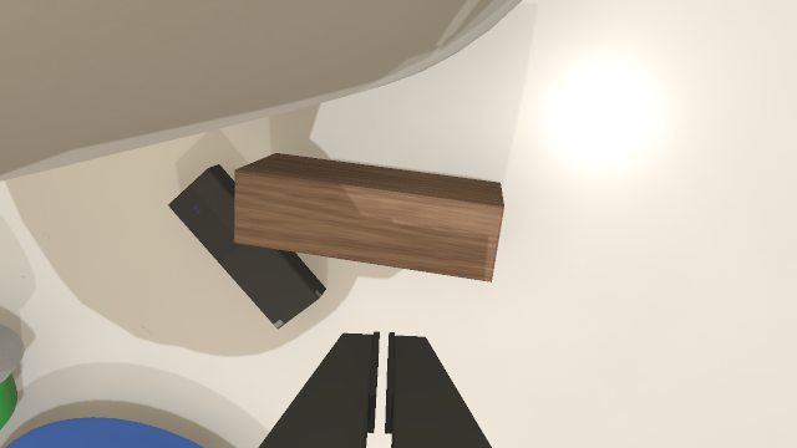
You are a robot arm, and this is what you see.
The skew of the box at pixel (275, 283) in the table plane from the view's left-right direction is 51°.
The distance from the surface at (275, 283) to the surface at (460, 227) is 0.098 meters.
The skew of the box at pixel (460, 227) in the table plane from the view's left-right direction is 6°.
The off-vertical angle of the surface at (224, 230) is 90°.
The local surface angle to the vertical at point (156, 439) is 66°.
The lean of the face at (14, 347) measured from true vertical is 0°.
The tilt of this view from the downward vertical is 18°.
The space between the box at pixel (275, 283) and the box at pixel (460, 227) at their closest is 0.004 meters.
